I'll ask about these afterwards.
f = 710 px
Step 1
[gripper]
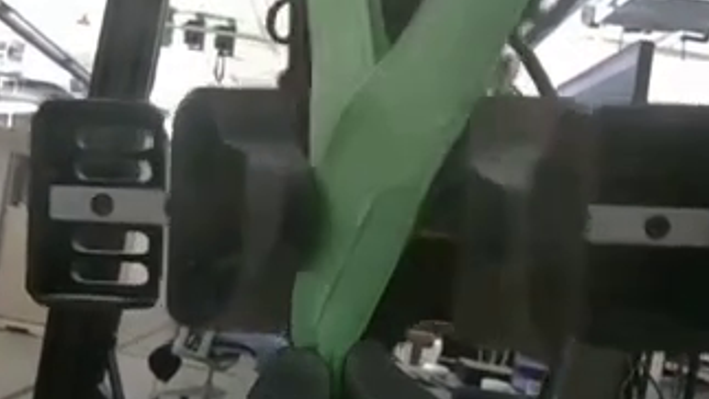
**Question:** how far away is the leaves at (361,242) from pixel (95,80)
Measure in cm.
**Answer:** Just about 39.9 centimeters.

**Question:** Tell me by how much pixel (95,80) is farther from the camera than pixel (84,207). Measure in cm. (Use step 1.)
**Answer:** Pixel (95,80) sits 27.7 centimeters further back.

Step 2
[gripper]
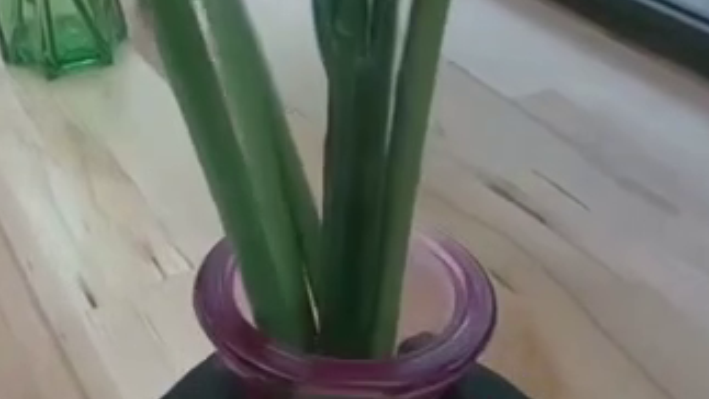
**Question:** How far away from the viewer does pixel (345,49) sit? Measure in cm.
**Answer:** Roughly 8.6 centimeters from the viewpoint.

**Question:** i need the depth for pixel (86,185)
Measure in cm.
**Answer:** About 28.0 centimeters.

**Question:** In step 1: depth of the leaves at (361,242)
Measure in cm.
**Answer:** It's about 11.4 centimeters away.

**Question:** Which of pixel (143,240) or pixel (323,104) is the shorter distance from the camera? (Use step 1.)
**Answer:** Pixel (323,104) is closer to the camera.

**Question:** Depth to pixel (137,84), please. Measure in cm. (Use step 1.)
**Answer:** Looks like 46.8 centimeters.

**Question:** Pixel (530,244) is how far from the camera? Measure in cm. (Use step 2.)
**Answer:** It's 27.3 centimeters away.

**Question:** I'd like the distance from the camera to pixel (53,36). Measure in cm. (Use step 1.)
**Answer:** The depth is 448.2 centimeters.

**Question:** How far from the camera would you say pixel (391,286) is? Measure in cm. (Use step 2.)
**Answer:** I'd estimate 9.4 centimeters.

